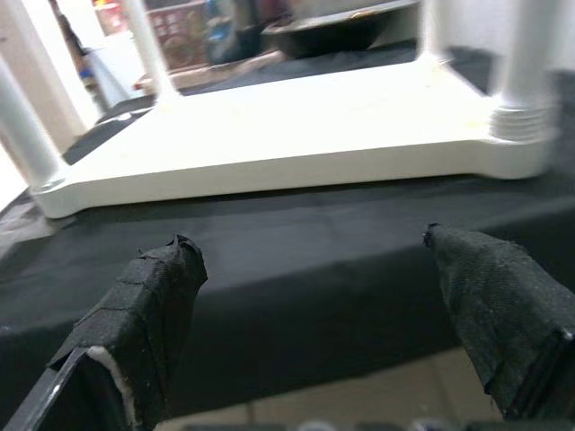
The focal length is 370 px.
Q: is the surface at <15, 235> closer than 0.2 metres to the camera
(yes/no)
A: No.
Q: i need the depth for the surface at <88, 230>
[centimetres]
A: 36.0 centimetres.
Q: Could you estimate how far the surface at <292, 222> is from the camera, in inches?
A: 12.3 inches.
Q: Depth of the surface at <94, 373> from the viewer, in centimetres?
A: 6.0 centimetres.
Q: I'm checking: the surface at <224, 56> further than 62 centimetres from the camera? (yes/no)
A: Yes.
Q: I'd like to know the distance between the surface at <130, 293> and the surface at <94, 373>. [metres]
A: 0.016 metres.
